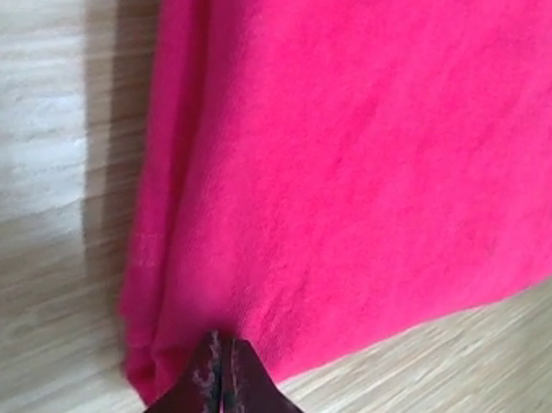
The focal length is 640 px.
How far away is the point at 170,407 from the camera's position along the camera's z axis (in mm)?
95

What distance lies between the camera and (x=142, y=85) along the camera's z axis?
0.426ft

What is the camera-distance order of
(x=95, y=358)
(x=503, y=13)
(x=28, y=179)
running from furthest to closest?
(x=503, y=13), (x=95, y=358), (x=28, y=179)

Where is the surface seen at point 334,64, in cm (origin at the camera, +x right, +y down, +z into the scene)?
(1.3, -3.1, 14.6)

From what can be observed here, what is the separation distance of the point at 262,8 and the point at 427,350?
0.17 meters

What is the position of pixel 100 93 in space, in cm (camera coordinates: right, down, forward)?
(-3.4, -2.2, 12.4)

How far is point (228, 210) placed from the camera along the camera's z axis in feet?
0.45

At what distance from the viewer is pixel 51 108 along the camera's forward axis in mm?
118

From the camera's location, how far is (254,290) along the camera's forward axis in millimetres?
147

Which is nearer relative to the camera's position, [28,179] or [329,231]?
[28,179]

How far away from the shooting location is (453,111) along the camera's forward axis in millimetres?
180

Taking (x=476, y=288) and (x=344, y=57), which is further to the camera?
(x=476, y=288)

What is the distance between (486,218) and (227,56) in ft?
0.37

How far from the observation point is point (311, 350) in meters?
0.17

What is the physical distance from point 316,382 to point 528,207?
0.09 m

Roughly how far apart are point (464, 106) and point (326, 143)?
0.174 ft

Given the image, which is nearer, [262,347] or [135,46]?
[135,46]

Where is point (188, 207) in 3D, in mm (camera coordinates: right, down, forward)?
(-19, 0, 135)

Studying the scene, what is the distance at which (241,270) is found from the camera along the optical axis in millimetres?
143

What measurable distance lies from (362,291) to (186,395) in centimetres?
8.4

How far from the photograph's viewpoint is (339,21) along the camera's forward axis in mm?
143

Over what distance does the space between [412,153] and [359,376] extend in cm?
9.1

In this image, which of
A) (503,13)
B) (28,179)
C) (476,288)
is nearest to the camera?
(28,179)
